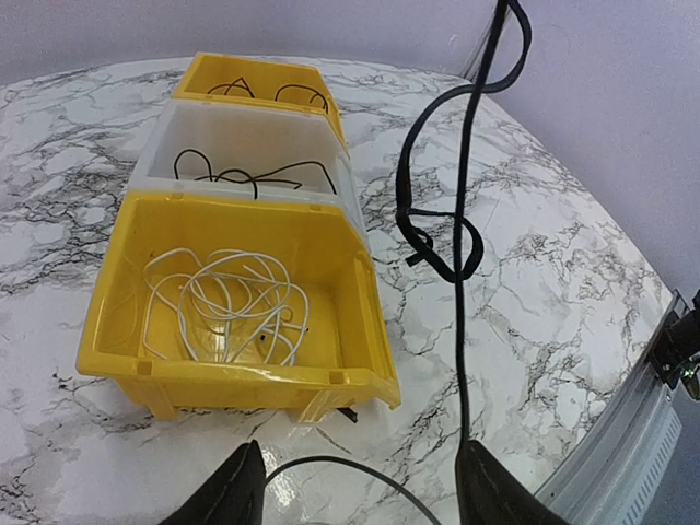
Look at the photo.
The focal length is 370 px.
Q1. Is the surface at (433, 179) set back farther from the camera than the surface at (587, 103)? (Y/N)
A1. N.

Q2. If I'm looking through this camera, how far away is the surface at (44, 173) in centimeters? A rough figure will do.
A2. 27 centimeters.

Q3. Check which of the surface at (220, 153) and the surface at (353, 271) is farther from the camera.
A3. The surface at (220, 153).

